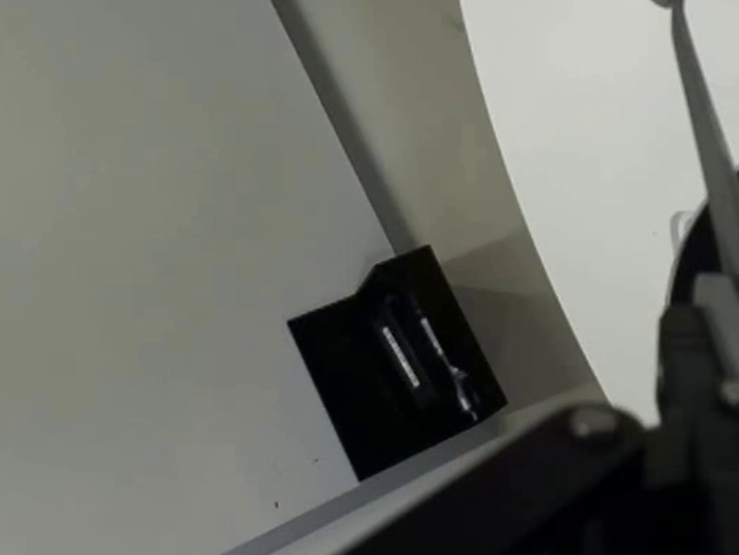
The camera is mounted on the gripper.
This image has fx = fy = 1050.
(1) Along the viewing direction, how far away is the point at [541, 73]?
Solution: I'd say 0.60 m.
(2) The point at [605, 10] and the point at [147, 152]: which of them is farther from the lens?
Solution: The point at [147, 152].
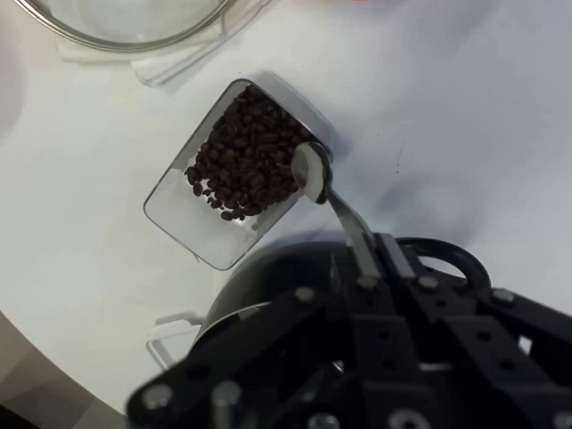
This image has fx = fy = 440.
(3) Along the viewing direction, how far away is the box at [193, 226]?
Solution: I'd say 0.43 m.
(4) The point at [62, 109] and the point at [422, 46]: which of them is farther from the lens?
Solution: The point at [62, 109].
